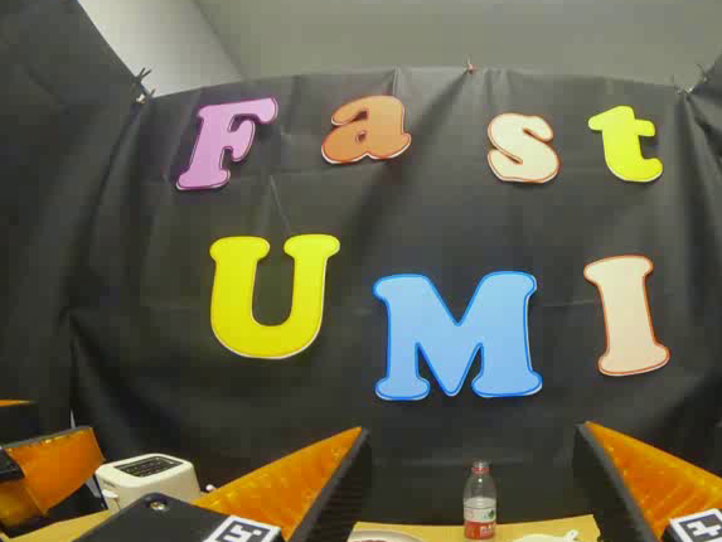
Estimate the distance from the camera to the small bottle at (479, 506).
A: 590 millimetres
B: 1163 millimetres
A
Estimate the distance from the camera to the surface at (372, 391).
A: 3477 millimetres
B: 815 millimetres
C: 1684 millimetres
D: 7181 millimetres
B
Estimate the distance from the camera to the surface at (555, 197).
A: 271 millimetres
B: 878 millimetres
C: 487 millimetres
B
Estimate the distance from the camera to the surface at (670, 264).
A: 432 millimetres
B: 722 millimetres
B
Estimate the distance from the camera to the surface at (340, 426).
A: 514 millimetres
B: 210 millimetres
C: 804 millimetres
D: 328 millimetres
C
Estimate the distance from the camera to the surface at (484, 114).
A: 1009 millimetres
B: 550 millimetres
A
